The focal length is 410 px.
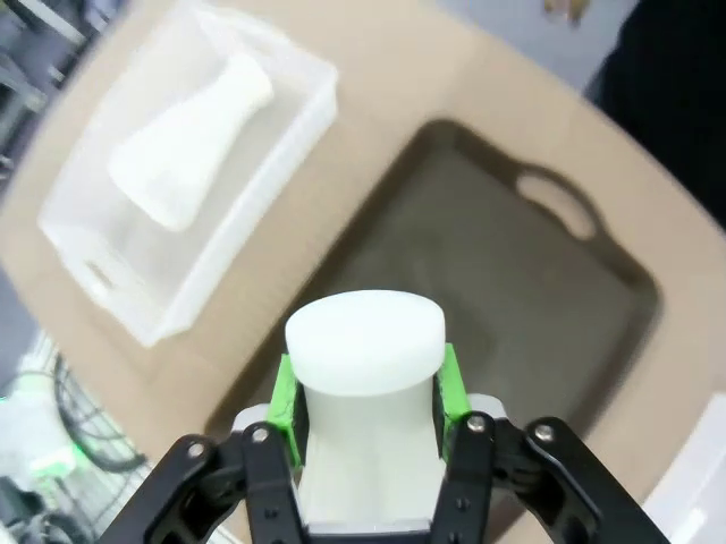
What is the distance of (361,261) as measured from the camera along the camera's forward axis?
1.217 ft

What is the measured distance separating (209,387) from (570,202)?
39.3 cm

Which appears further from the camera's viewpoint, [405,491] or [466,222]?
[466,222]

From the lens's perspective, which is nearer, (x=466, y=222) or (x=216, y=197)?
(x=466, y=222)

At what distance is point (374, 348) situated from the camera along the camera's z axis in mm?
115

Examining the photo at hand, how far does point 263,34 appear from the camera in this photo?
318mm

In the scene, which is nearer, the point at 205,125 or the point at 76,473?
the point at 205,125

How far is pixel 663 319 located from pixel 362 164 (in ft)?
1.120

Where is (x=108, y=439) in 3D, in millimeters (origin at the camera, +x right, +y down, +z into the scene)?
(-418, 257, 545)

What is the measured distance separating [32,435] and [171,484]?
2.203 ft

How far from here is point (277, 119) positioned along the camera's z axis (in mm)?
389

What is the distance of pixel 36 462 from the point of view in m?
0.464

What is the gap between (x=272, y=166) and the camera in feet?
1.056

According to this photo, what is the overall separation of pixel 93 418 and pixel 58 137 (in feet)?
1.456

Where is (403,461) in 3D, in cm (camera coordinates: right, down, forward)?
(1.3, 5.9, 12.6)

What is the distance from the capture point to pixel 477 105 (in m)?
0.370

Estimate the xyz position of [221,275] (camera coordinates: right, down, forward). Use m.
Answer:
(-0.139, -0.006, 0.386)

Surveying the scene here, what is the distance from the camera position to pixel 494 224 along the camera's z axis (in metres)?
0.359

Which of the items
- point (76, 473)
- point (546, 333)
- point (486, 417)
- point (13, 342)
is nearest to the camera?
point (486, 417)

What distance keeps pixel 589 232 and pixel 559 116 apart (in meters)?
0.125

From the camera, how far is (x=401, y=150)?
1.232 feet

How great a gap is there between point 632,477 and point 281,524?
0.421 m

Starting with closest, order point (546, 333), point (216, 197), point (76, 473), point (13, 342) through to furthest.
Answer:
1. point (546, 333)
2. point (216, 197)
3. point (76, 473)
4. point (13, 342)
